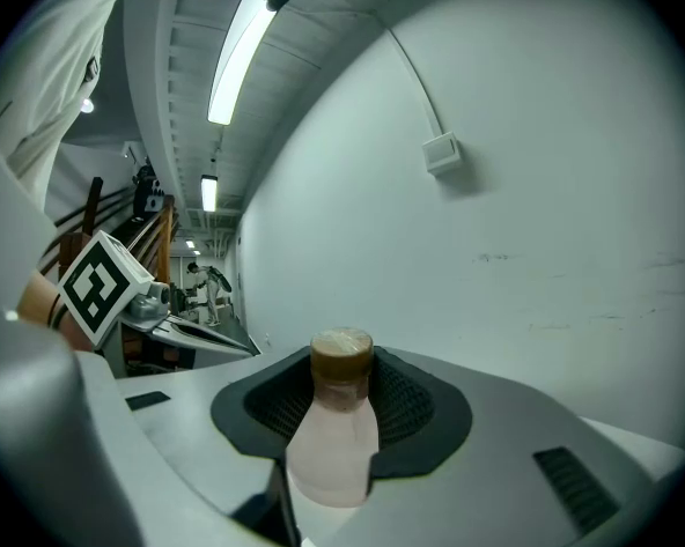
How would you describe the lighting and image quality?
Bright ceiling strip lights illuminate the room, and the wide-angle view is curved with dark corners.
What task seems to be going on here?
Gripping a small bottle
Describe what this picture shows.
A fisheye view shows a gripper with dark textured pads around a small capped bottle, with a plain wall to the right and a long room with a person in the distance to the left.
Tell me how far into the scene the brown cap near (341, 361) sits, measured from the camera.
about 0.084 m
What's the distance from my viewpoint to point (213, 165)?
about 1.879 m
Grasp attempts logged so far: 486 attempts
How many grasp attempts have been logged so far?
486 grasp attempts have been logged so far.
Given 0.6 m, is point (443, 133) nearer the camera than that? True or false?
true
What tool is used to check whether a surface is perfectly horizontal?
A spirit level
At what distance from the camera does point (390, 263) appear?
about 0.529 m
